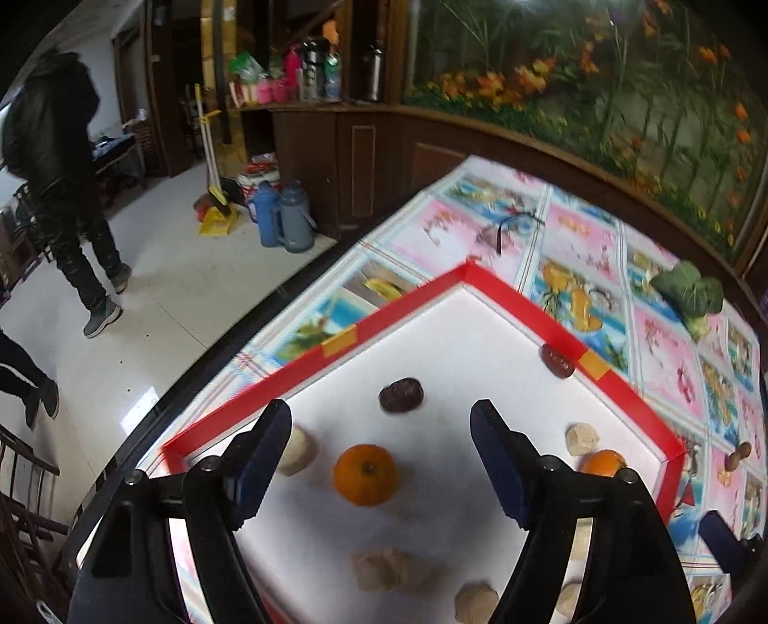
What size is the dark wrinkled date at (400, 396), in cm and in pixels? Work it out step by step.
Physical size ≈ 2.7 cm
Endpoints: (381, 404), (422, 388)
Size in pixels = sqrt((422 - 381)^2 + (404 - 388)^2) = 44 px
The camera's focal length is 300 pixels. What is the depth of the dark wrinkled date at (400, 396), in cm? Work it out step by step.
Distance = focal length * physical size / size in pixels = 300 * 2.7 / 44 = 18.4 cm
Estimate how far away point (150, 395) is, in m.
0.910
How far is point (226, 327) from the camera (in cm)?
115.8
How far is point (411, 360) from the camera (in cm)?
19.7
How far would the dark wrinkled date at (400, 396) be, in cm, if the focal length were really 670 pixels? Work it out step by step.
Distance = focal length * physical size / size in pixels = 670 * 2.7 / 44 = 41.1 cm
